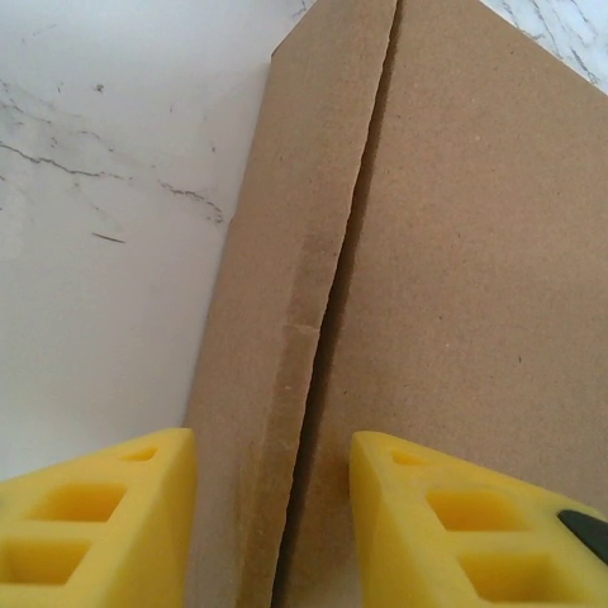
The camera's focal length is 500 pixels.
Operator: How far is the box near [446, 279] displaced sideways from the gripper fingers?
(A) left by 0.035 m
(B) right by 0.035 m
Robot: B
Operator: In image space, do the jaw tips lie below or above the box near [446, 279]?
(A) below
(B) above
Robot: A
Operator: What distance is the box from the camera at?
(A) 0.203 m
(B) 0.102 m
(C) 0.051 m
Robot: B
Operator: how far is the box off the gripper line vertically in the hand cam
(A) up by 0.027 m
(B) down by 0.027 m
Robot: A
